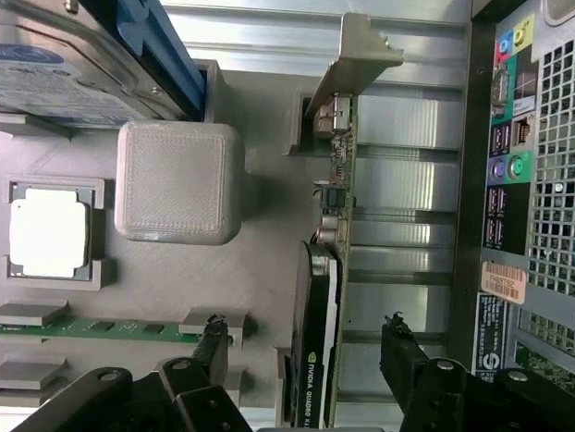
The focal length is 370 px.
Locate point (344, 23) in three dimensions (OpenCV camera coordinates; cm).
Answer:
(1.6, -5.4, 10.2)

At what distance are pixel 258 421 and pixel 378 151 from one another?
0.620 ft

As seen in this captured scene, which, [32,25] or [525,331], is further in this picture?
[525,331]

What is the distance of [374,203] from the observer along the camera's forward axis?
0.760ft

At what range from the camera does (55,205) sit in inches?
8.08

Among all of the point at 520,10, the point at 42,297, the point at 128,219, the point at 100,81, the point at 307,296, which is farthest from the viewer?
the point at 42,297

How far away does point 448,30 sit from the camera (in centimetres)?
22.9

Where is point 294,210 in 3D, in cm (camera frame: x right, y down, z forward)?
(0.4, -0.3, 22.5)

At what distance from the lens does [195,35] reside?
0.226 m

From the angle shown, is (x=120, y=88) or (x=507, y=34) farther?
(x=507, y=34)

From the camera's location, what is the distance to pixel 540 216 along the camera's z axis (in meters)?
0.171

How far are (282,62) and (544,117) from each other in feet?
0.479

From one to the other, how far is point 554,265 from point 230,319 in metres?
0.168

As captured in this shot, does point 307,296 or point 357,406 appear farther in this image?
point 357,406

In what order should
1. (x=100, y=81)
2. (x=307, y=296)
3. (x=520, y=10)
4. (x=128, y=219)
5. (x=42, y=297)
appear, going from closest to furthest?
(x=128, y=219) → (x=100, y=81) → (x=307, y=296) → (x=520, y=10) → (x=42, y=297)

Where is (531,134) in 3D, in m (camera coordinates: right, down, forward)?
(0.122, -0.041, 0.180)

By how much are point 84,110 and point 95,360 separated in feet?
0.491

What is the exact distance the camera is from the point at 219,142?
0.274 feet

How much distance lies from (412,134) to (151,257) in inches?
7.12

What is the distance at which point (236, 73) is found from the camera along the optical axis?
0.223 meters

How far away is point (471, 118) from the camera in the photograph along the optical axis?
0.703 ft

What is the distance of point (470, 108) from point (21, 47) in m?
0.215

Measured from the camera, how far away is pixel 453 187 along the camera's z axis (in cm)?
23.2
